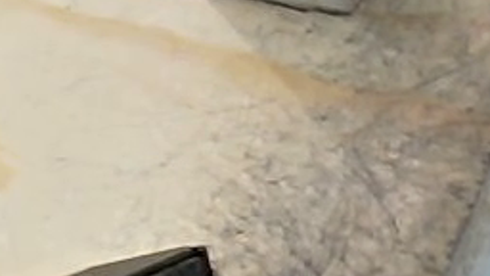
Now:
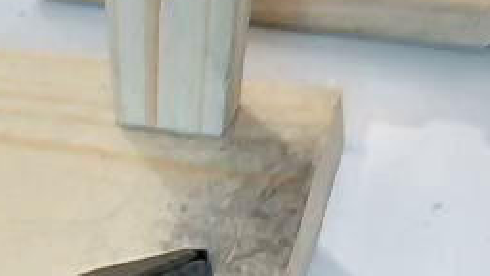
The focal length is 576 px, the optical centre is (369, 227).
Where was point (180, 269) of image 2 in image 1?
on the gripper
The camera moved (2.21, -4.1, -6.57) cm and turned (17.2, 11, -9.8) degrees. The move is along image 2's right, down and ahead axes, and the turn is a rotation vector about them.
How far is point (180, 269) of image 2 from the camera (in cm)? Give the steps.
Same point in image 1: it moves with the camera, so can't triangulate
Depth by eye ≈ 9.0 cm
